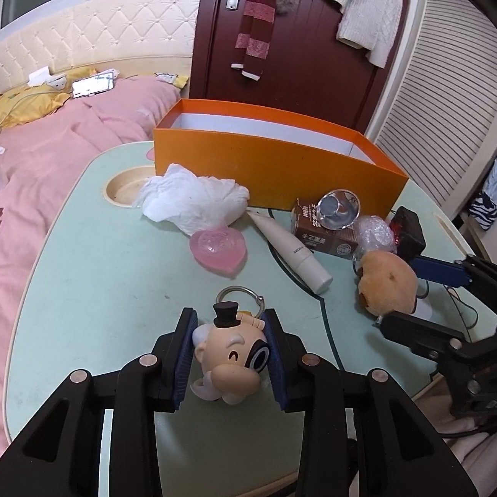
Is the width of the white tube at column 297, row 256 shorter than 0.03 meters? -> Yes.
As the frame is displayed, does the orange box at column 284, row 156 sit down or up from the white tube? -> Up.
